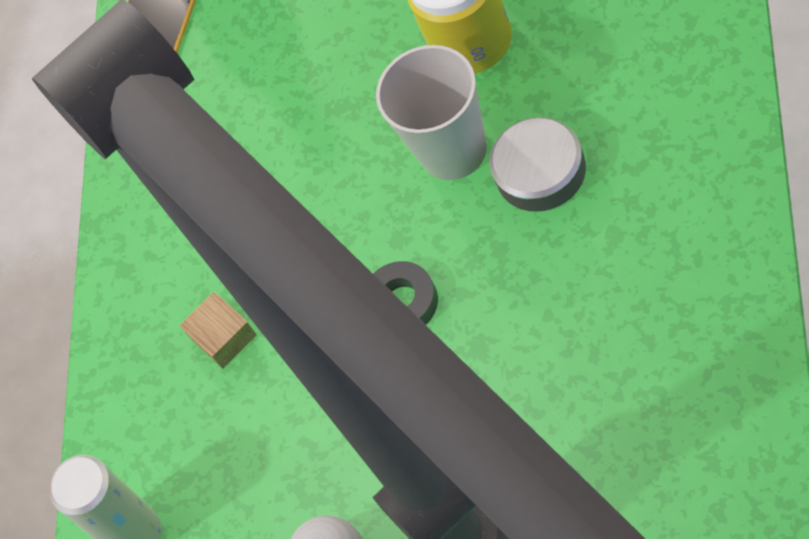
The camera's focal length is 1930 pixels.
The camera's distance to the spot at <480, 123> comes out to 1.8 meters.
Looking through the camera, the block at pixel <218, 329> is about 1.8 meters away.
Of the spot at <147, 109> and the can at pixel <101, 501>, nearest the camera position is the spot at <147, 109>.
